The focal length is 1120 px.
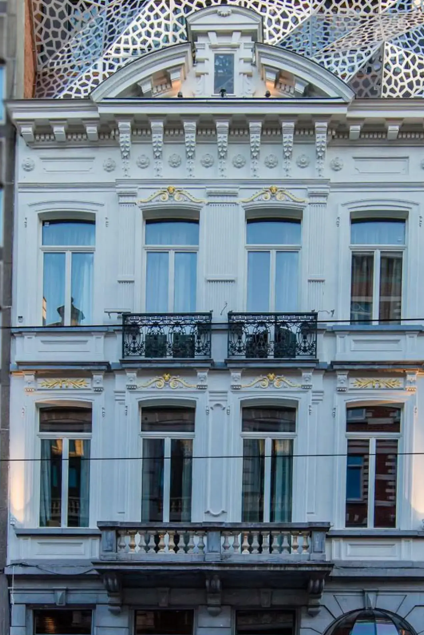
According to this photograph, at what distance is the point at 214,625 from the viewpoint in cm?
2168

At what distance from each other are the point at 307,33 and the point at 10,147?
685 cm

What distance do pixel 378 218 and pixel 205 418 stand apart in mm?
5398

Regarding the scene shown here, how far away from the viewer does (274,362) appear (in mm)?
22009

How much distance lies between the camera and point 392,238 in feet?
74.9

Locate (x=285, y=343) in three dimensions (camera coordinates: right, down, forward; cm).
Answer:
(146, 53, 2219)

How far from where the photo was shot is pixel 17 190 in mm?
23152

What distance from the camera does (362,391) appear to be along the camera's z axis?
22.1 meters

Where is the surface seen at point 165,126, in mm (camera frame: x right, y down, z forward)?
(-941, -3875, 22776)

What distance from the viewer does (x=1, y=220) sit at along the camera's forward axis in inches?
915

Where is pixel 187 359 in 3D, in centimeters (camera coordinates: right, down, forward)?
(-49, 84, 2209)

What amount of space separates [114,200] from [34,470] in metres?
5.75

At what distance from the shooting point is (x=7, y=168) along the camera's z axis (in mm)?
23241

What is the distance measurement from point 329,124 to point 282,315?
13.1ft

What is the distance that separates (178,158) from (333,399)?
5.83 meters

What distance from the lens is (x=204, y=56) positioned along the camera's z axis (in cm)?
2308

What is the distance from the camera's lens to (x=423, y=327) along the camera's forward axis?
72.5 ft

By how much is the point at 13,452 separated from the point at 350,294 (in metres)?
7.52
